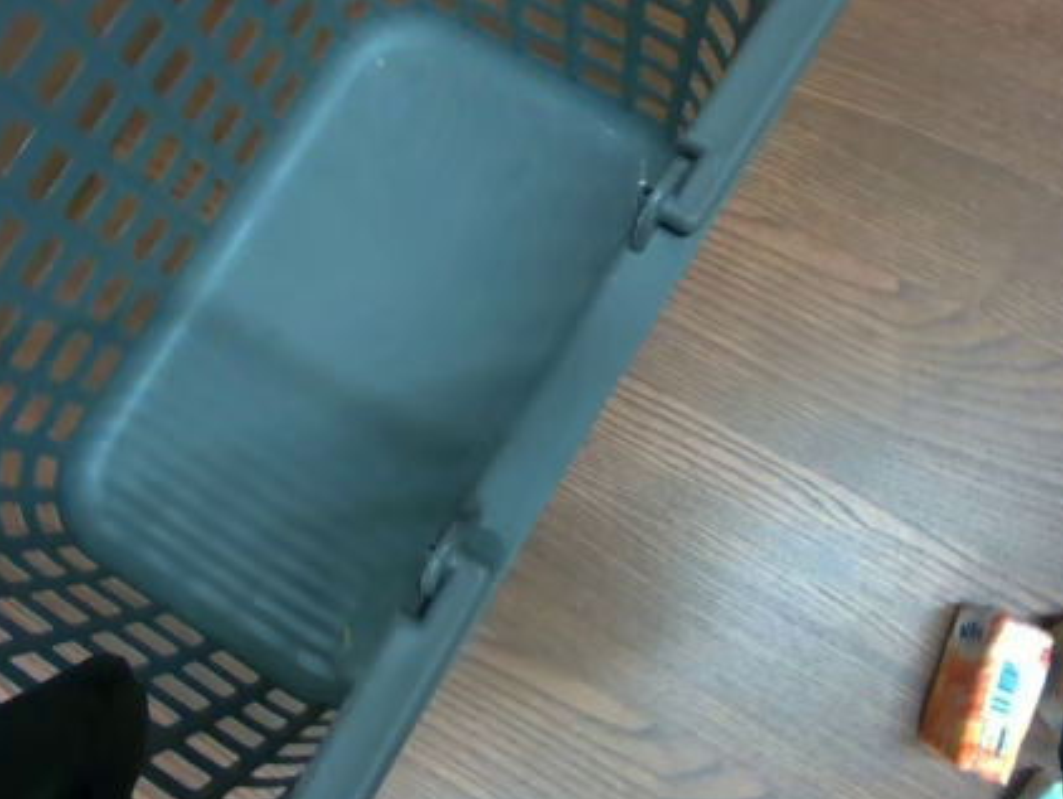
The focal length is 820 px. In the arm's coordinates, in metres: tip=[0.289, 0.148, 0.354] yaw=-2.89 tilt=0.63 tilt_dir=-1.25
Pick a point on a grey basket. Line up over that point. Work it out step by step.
Grey basket: at (238, 223)
Going straight down, the gripper lands at: (607, 590)
Error right in the image ~ -0.211 m
Error up in the image ~ 0.203 m
Image right, in the arm's axes = (cos(yaw), sin(yaw)) = (cos(-2.89), sin(-2.89)) = (-0.969, -0.249)
Image up, in the arm's axes = (-sin(yaw), cos(yaw)) = (0.249, -0.969)
Move = error right * image right + error up * image up = -0.211 * (-0.969, -0.249) + 0.203 * (0.249, -0.969) = (0.255, -0.144) m
New position = tip + move = (0.289, 0.148) + (0.255, -0.144) = (0.544, 0.004) m
Distance to move = sqrt(0.255**2 + (-0.144)**2) = 0.293 m
Lined up before moving (within 0.02 m)? 0.293 >= 0.02, so no
